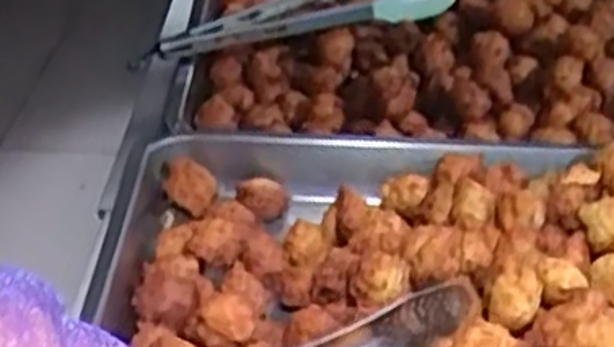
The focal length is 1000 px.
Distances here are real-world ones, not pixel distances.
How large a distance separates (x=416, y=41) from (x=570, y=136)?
177 millimetres

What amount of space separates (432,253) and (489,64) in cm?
32.8

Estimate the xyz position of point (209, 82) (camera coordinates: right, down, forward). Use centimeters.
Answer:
(-9.1, -8.5, 93.8)

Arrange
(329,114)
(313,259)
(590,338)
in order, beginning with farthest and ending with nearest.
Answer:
(329,114)
(313,259)
(590,338)

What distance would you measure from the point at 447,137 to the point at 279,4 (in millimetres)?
235

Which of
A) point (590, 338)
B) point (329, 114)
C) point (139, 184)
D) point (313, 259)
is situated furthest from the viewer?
point (329, 114)

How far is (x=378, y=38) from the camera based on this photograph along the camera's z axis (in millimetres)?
940

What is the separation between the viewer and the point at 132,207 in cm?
78.8

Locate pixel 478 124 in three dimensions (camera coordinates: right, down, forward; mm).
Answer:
(147, -42, 853)

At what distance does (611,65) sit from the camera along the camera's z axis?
0.909 metres

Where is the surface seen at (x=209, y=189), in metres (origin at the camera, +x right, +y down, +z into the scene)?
(-0.075, 0.013, 0.772)

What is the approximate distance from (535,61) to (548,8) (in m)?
0.106

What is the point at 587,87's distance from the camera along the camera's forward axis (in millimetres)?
885

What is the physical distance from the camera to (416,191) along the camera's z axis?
2.401 ft

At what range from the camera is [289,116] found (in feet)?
2.875

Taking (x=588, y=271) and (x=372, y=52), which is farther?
(x=372, y=52)

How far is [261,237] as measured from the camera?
2.404 feet

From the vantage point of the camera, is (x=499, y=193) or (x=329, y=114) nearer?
(x=499, y=193)

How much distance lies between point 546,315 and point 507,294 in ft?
0.091

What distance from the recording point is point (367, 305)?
65.1 cm

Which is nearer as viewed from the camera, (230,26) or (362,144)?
(362,144)

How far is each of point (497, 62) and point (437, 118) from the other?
103mm

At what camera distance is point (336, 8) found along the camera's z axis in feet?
3.132
